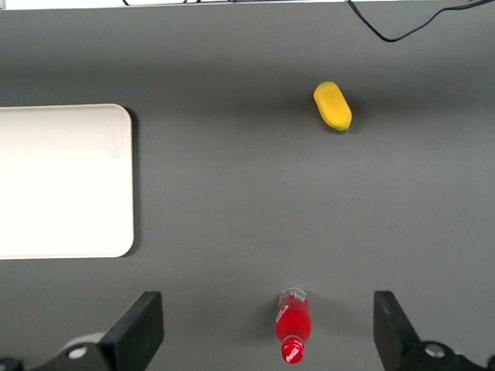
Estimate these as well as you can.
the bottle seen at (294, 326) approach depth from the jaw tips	304mm
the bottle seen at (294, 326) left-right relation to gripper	right
